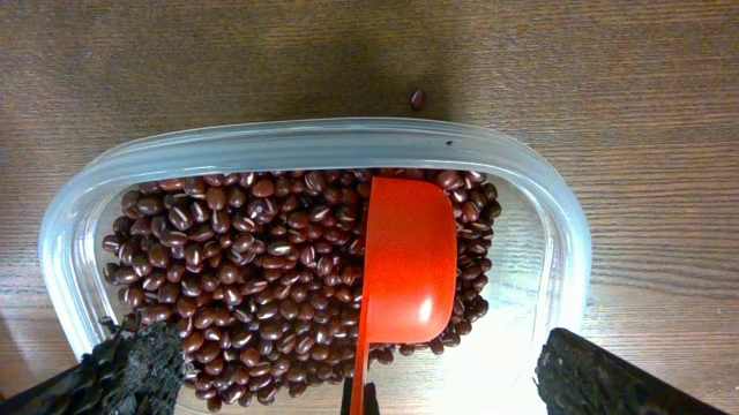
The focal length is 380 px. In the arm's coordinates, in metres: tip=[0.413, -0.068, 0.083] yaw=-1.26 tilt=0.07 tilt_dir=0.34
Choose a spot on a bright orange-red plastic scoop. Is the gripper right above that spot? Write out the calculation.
Bright orange-red plastic scoop: at (403, 265)
Spot straight below the gripper: (366, 297)
Error right in the image ≈ 0.011 m
Error up in the image ≈ 0.010 m
Image right, in the arm's axes = (cos(yaw), sin(yaw)) = (cos(-1.26), sin(-1.26)) = (0.306, -0.952)
Image up, in the arm's axes = (-sin(yaw), cos(yaw)) = (0.952, 0.306)
Move = error right × image right + error up × image up = 0.011 × (0.306, -0.952) + 0.010 × (0.952, 0.306) = (0.013, -0.007) m
Goal = tip + move = (0.413, -0.068) + (0.013, -0.007) = (0.426, -0.075) m
Length of the move = √(0.013² + (-0.007)²) = 0.015 m
Lined up (within 0.02 m)? 0.015 < 0.02, so yes
